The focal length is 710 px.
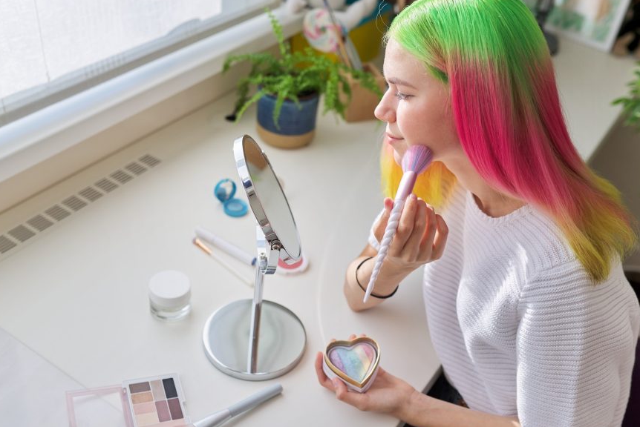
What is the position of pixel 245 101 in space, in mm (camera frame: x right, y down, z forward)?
(-170, -255, 1630)

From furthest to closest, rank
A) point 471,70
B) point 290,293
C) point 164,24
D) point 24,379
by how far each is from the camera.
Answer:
point 164,24 > point 290,293 > point 24,379 > point 471,70

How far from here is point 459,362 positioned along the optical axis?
3.64 ft

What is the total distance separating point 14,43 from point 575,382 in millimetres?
1021

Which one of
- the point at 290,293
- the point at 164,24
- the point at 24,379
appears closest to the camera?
the point at 24,379

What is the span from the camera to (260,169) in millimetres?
925

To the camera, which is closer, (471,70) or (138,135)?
(471,70)

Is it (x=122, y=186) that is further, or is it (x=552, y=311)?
(x=122, y=186)

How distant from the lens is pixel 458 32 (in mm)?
853

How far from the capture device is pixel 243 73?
5.78 feet

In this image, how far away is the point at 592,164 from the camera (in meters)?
2.25

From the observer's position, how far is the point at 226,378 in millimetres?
1045

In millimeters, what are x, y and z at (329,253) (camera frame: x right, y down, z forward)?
(17, 73, 1289)

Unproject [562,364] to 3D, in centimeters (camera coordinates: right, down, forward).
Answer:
(31, 19, 90)

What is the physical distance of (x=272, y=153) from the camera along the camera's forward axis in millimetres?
1553

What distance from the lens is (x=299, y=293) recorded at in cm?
120

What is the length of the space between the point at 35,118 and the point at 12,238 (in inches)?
8.7

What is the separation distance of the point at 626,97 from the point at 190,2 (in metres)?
1.09

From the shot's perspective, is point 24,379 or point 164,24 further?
point 164,24

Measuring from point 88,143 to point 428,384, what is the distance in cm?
80

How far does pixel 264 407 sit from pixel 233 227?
0.40 metres

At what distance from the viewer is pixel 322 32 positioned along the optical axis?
5.61 ft

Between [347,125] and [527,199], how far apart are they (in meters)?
0.83
